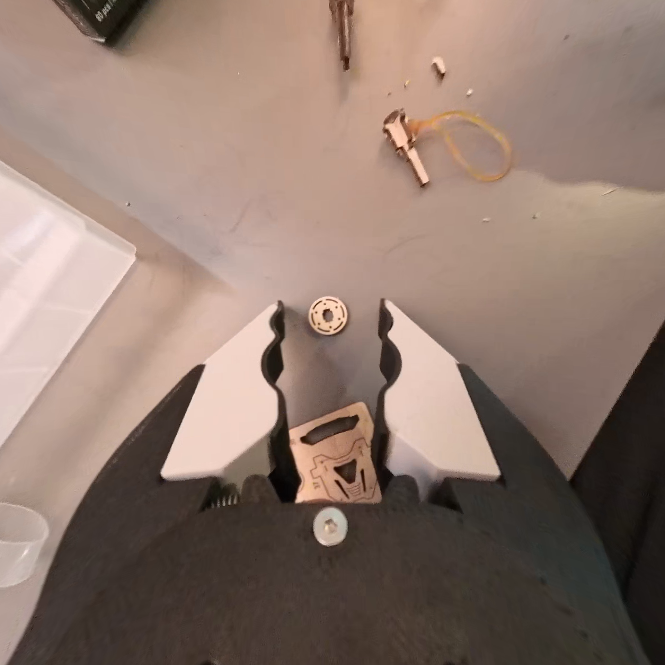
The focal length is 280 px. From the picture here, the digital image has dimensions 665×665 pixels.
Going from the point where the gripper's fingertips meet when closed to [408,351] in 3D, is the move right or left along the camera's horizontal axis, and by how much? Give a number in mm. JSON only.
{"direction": "right", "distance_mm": 27}

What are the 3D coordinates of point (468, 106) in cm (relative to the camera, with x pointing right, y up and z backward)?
(7.8, 12.9, -16.0)

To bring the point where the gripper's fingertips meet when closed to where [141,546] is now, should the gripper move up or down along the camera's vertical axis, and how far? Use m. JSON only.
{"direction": "down", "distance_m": 0.054}

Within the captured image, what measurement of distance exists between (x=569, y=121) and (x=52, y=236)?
0.852 feet

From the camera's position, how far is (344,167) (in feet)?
0.526

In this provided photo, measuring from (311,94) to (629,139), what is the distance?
18.1cm

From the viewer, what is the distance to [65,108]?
16.7 cm

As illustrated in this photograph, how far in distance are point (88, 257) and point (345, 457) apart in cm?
15.0

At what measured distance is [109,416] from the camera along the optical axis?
15.5 cm

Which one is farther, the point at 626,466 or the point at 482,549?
the point at 626,466

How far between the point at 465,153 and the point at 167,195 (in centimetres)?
17.3

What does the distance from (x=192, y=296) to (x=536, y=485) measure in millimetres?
166

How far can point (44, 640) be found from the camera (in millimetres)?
41

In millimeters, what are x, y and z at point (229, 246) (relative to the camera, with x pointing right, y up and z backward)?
(-59, 49, -160)

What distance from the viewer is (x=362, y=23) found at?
16.5 centimetres

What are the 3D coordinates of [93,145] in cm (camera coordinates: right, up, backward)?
(-14.1, 11.1, -16.5)

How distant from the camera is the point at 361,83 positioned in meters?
0.163

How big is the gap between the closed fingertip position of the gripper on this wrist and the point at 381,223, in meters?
0.054

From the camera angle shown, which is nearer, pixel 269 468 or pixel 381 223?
pixel 269 468

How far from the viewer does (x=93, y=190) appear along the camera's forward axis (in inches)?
6.44

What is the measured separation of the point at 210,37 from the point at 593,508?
1.122ft

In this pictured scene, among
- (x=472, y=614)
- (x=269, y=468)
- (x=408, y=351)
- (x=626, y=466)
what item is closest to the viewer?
(x=472, y=614)

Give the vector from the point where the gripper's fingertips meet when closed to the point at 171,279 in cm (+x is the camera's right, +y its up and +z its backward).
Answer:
(-9.2, 1.5, -0.7)

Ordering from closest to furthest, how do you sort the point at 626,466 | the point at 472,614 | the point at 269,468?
the point at 472,614 → the point at 269,468 → the point at 626,466

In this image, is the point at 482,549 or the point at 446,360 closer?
the point at 482,549

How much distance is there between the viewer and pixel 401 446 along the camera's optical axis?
0.067 m

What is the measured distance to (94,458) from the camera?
0.153 meters
